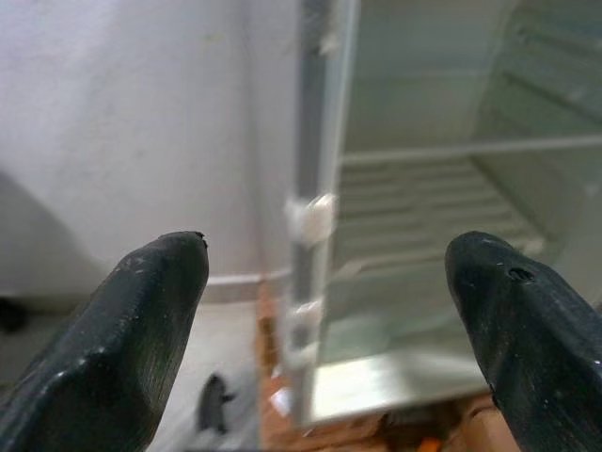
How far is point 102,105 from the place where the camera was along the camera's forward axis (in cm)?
67.6

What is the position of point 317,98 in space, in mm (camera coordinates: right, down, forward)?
(9, -91, 275)

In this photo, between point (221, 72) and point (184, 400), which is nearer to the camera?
point (221, 72)

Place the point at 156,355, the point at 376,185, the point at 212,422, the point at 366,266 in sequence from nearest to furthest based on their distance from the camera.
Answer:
1. the point at 156,355
2. the point at 366,266
3. the point at 376,185
4. the point at 212,422

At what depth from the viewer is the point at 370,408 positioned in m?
0.607

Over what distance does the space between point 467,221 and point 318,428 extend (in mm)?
413

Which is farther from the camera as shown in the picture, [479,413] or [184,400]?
[184,400]

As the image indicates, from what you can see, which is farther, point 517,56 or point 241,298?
point 241,298

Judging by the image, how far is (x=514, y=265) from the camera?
0.075m

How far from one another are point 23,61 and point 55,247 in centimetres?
40.4

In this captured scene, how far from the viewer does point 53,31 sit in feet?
1.965

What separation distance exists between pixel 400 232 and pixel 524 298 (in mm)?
484

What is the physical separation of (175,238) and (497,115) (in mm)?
713

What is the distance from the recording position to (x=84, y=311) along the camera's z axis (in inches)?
2.57

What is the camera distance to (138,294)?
66 mm

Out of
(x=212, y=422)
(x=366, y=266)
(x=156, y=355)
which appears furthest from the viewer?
(x=212, y=422)

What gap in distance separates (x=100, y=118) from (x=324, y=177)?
0.559 m

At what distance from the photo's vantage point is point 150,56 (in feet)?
2.076

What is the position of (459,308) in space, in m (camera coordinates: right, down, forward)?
(0.038, 0.020, 0.094)

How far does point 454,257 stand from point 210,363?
2.961 ft

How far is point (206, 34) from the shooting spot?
61.7cm

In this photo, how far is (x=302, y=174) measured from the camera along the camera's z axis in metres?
0.319

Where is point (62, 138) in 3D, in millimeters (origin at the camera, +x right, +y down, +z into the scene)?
(-445, -159, 705)
